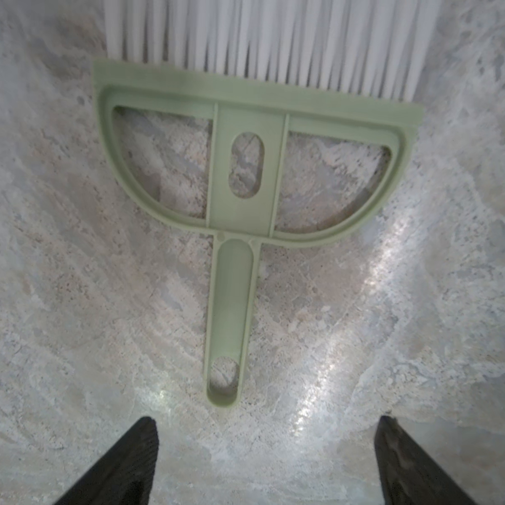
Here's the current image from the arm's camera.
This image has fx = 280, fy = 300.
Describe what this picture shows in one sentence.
A pale green plastic brush with white bristles lies on a mottled grey, stone-like surface, with two dark gripper fingertips visible at the bottom of the view.
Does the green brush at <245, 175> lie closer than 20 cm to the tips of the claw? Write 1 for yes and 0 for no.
1
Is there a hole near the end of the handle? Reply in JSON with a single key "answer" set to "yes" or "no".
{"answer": "yes"}
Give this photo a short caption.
Green brush on a stone-look surface
